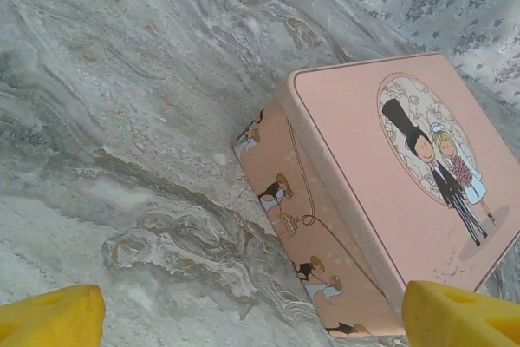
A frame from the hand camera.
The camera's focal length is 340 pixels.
<question>quick check: the pink tin at <382, 175> left or right of the tool tip</question>
<answer>Pretty sure it's right.</answer>
<question>How far forward, along the gripper's axis, is the pink tin at <382, 175> from the tips of the jaws in inches?</question>
<answer>Close to 5.0 in.</answer>
